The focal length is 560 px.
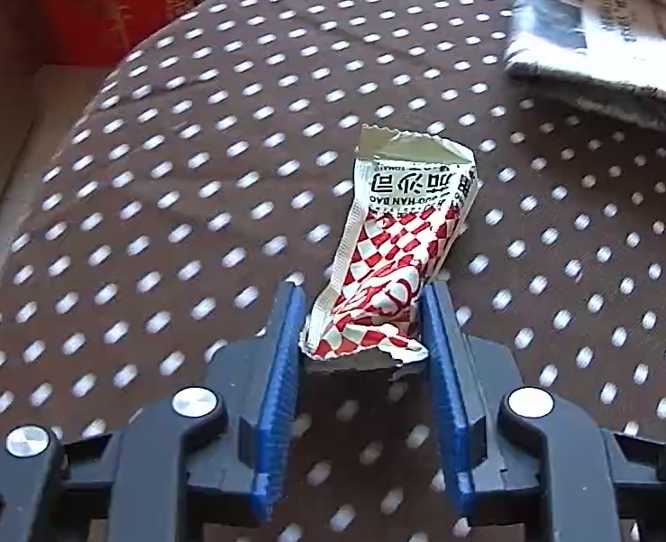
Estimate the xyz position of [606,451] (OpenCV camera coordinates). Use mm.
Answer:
(41, 29, 75)

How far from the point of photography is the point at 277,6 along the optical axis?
18.9 centimetres

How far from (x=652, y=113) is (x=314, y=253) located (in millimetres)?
126

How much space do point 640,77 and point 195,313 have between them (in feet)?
0.487

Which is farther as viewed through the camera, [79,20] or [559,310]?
[79,20]

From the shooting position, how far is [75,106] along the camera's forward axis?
1.066 m

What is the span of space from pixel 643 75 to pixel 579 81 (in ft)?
0.074

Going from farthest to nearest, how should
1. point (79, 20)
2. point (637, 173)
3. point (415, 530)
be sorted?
point (79, 20) > point (637, 173) > point (415, 530)

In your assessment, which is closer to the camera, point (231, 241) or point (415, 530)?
point (415, 530)

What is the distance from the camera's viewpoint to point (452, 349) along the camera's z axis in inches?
3.89

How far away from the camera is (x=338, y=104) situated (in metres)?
0.166

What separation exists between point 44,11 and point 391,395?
3.906 ft

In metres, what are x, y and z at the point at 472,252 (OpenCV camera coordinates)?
(0.036, -0.004, 0.144)

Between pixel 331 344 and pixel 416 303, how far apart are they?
0.069ft

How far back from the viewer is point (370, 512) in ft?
0.372

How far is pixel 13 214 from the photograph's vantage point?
3.063 ft

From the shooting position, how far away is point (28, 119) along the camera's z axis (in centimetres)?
98.3

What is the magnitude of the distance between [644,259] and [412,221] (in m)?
0.071

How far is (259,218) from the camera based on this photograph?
14.7 centimetres

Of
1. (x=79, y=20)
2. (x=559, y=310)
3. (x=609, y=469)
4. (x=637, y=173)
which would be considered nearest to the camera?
(x=609, y=469)

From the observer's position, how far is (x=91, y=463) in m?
0.078

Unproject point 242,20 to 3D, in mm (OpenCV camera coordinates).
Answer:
(-34, -89, 185)

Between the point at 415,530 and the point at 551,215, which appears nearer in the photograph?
the point at 415,530
